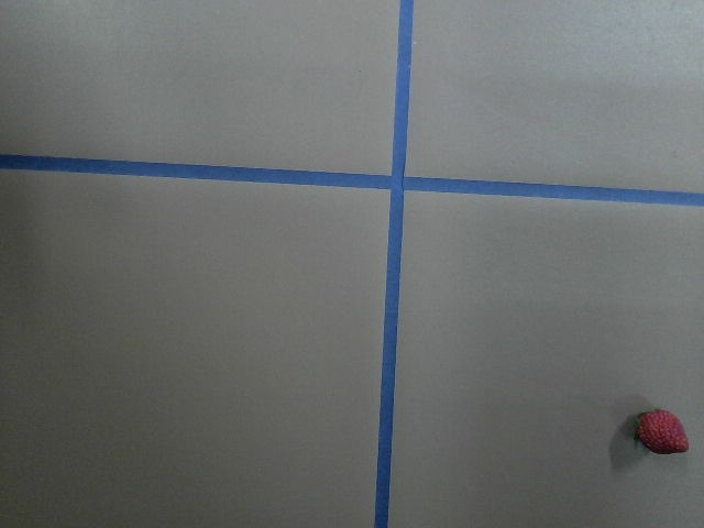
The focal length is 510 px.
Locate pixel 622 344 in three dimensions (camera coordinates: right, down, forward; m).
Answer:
(0.200, 0.058, 0.380)

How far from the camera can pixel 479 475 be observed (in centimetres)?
37.9

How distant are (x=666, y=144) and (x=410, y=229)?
0.200 metres

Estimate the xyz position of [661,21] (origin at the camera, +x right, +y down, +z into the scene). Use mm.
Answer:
(227, -181, 374)

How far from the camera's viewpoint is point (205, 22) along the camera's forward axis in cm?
36.1

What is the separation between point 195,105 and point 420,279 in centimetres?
20.4

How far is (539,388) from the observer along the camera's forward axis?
379 mm

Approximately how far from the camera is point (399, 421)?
375 millimetres

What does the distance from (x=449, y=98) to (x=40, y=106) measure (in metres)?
0.290

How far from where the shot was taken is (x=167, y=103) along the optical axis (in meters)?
0.362

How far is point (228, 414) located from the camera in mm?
370

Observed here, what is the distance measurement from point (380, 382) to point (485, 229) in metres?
0.136

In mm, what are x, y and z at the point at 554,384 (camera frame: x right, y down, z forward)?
(150, 87, 379)

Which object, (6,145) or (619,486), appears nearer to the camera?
(6,145)

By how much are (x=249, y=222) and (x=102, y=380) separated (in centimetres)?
15.4

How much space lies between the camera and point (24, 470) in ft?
1.197

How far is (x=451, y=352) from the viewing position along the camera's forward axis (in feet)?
1.232

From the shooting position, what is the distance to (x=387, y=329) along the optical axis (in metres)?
0.373

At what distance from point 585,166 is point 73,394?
15.97 inches
